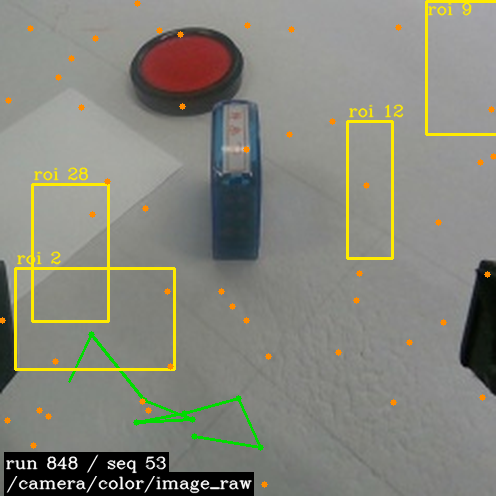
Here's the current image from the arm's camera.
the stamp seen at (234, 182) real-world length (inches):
2.8
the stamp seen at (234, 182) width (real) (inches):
0.7
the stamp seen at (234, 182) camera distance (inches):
6.7
